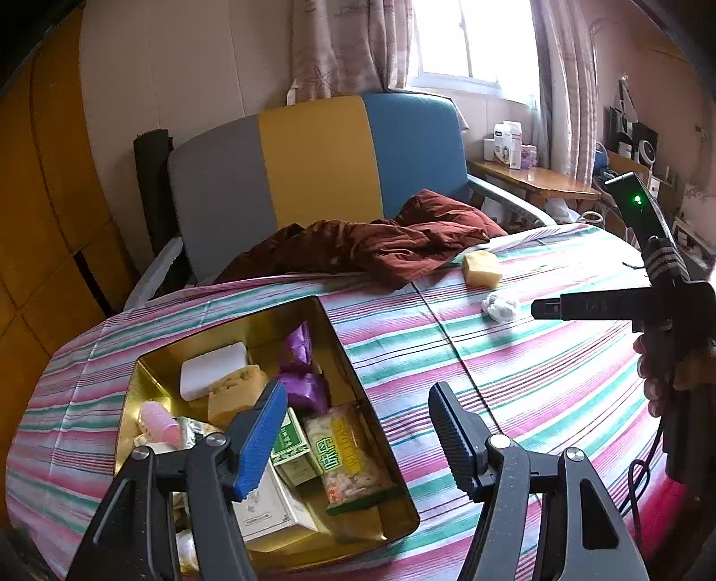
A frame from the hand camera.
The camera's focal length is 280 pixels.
Which of these two is further from the camera: the spot at x=497, y=180, the spot at x=331, y=516? Reply in plain English.
Between the spot at x=497, y=180 and the spot at x=331, y=516, the more distant from the lens is the spot at x=497, y=180.
How far apart, point to point, are the spot at x=287, y=476 and the spot at x=462, y=334? Give it in meters. A rough figure will do. Reply in plain English.
The estimated distance from the spot at x=462, y=334 to the spot at x=287, y=476 is 0.26 m.
Find the distance between the spot at x=438, y=212 and the camera. Give it in meters. A rough figure will do. Reply in plain English.
Along the camera's viewing axis, the spot at x=438, y=212 is 0.68 m out.
